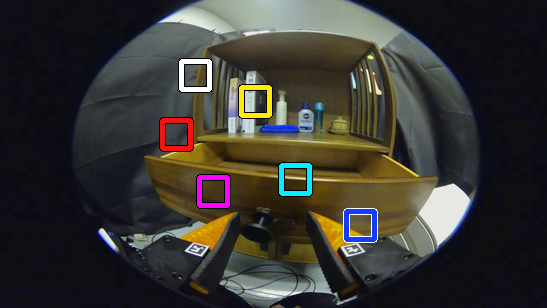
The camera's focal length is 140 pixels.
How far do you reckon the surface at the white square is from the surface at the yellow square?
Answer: approximately 33.1 in
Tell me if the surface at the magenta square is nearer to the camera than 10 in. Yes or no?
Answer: yes
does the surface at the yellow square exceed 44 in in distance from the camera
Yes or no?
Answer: no
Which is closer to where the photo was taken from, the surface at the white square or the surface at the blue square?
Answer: the surface at the blue square
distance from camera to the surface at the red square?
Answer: approximately 29.3 in
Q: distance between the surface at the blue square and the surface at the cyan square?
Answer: approximately 5.0 in
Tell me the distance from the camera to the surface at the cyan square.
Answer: approximately 5.5 in
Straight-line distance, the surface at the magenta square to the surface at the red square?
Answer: approximately 33.5 in
